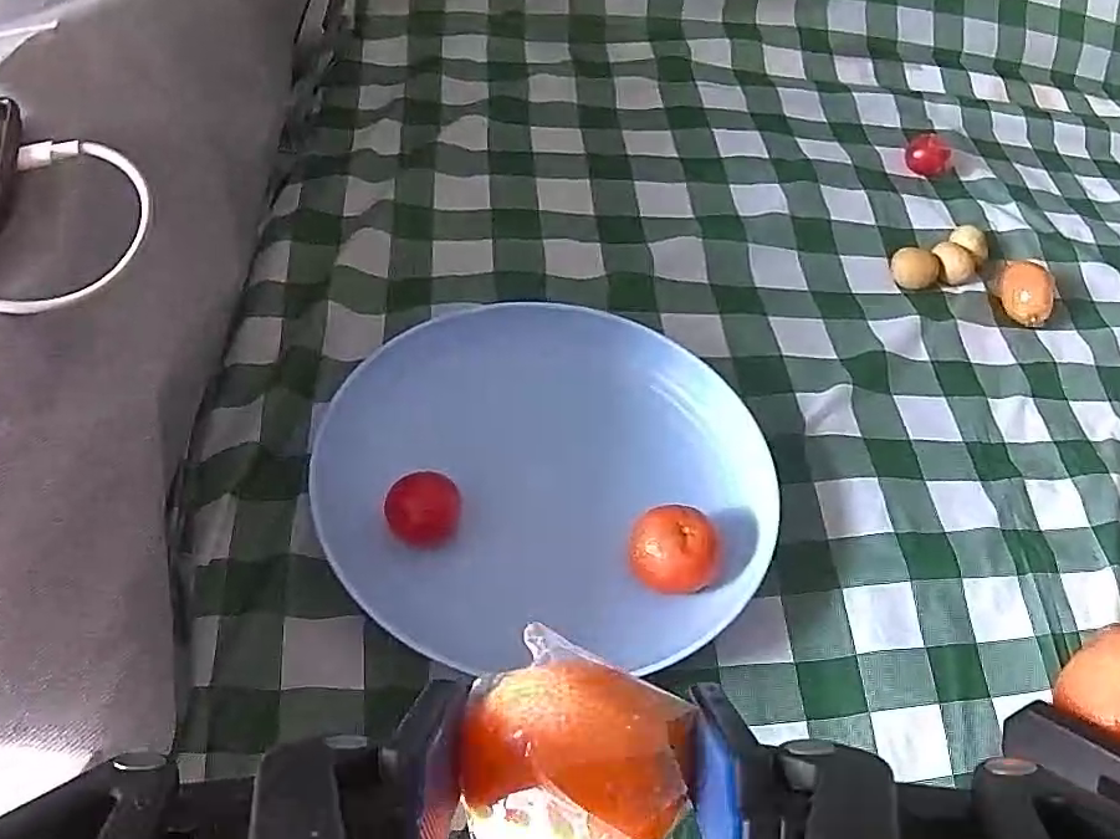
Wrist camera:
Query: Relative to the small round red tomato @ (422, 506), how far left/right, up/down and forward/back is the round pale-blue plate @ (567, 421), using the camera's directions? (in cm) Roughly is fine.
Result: Right: 6 cm / up: 4 cm / forward: 6 cm
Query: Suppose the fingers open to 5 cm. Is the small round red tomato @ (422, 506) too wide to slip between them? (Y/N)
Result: N
